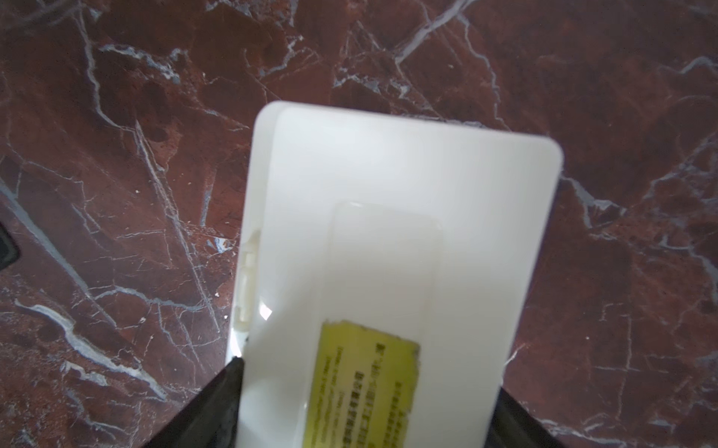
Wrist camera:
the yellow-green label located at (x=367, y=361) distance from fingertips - 2.9 cm.
